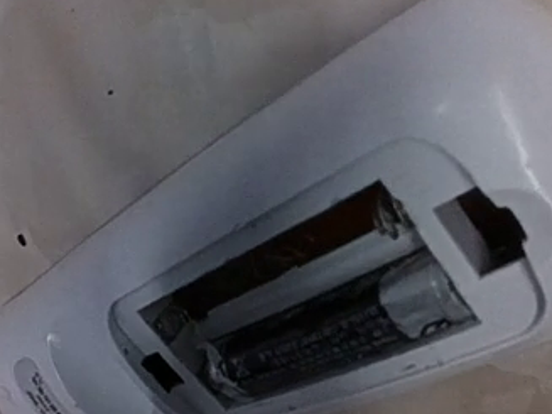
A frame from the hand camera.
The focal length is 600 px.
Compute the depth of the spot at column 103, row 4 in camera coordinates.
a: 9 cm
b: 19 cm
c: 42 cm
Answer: a
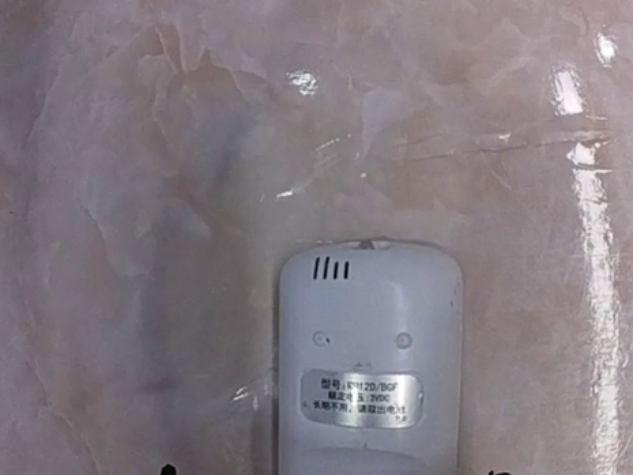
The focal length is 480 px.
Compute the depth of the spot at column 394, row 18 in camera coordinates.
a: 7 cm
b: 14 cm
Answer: b
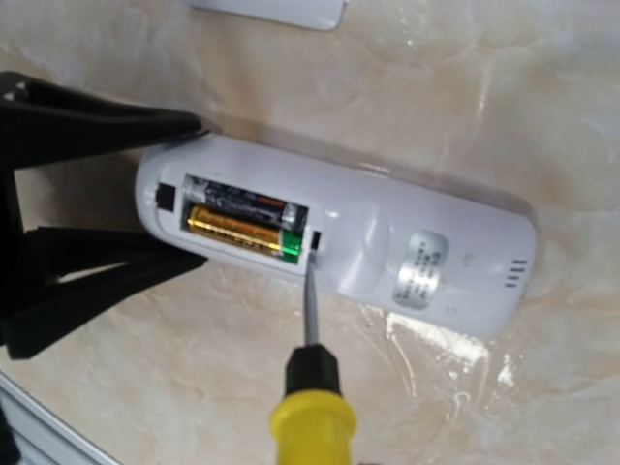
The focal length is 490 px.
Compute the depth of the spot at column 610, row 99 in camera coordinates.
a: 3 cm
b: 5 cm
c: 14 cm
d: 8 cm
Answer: c
